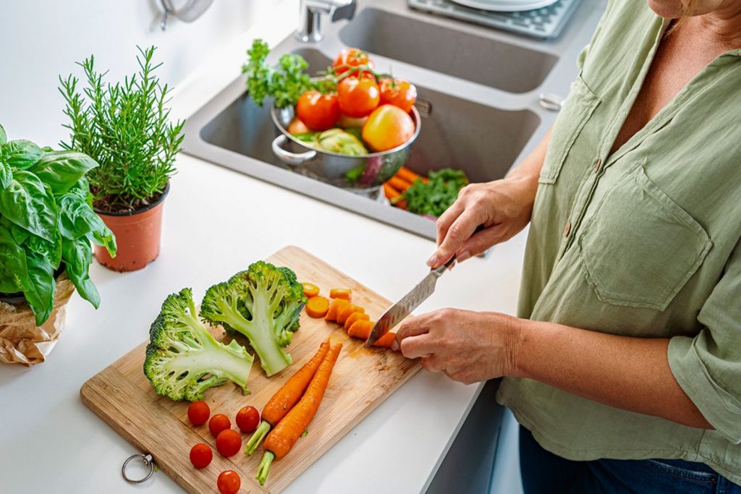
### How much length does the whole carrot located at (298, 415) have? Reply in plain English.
The length of the whole carrot located at (298, 415) is about 17 centimeters.

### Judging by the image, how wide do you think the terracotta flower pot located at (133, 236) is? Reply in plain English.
The width of the terracotta flower pot located at (133, 236) is 12 centimeters.

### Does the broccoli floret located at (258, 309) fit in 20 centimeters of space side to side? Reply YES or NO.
YES

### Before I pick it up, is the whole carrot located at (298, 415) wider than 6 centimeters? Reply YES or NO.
NO

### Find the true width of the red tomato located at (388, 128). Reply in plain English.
The width across the red tomato located at (388, 128) works out to 8 centimeters.

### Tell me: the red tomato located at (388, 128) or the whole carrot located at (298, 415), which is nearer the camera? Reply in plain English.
Of the two, the red tomato located at (388, 128) and the whole carrot located at (298, 415), the one nearest the camera is the whole carrot.

